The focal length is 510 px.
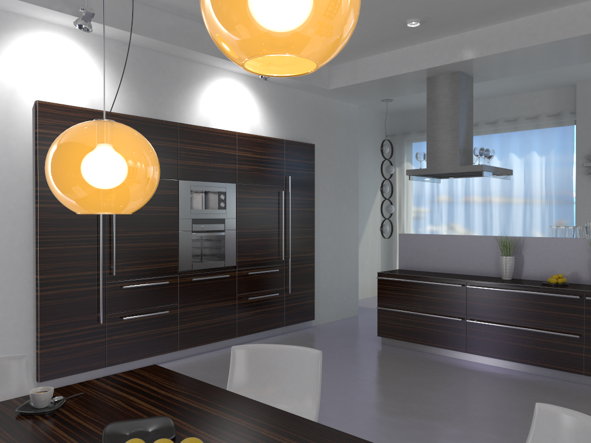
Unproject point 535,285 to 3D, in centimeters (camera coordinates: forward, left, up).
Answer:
(493, -231, -61)

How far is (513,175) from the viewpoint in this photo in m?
8.37

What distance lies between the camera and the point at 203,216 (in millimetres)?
5601

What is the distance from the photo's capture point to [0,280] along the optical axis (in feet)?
13.7

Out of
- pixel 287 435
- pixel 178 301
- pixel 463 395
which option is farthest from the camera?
pixel 178 301

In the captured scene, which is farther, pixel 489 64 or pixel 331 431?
pixel 489 64

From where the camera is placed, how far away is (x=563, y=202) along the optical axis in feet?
25.6

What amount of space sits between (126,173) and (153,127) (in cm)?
377

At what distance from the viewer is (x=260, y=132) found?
6296 mm

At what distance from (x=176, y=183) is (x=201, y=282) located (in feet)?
3.64

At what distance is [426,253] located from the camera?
6.15 meters

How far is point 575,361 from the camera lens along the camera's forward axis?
4632 mm

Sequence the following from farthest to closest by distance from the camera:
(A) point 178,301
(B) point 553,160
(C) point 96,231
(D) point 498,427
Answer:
(B) point 553,160 > (A) point 178,301 > (C) point 96,231 > (D) point 498,427

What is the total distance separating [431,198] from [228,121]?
4735mm

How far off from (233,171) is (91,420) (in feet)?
14.0

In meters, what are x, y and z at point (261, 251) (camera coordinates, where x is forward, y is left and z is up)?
(6.24, 0.42, -0.36)

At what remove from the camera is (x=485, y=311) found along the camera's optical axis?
5.19m

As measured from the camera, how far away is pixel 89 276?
467 cm

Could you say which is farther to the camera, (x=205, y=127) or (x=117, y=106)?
(x=205, y=127)

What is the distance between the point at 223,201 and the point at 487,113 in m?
5.24

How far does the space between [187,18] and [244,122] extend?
1.38 meters

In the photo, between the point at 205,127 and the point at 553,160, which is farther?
the point at 553,160

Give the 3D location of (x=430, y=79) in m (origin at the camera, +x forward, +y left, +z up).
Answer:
(6.17, -1.63, 1.72)
